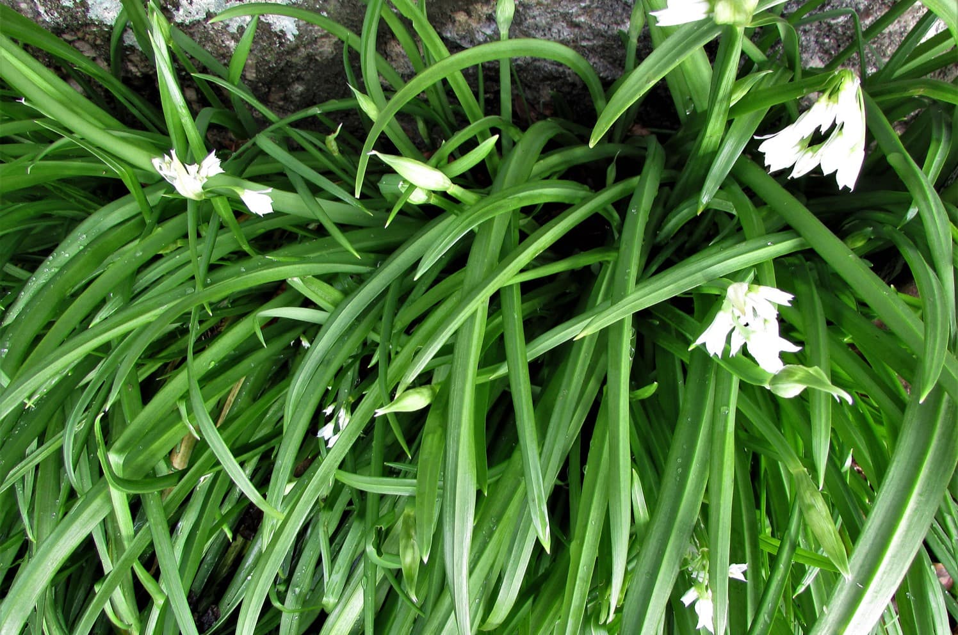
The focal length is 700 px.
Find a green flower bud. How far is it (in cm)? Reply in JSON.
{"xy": [417, 173], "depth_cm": 22.0}
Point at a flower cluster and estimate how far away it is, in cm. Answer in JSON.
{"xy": [763, 338], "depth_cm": 19.8}
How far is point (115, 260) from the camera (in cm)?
29.1
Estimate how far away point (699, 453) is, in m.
0.223
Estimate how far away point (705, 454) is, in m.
0.225
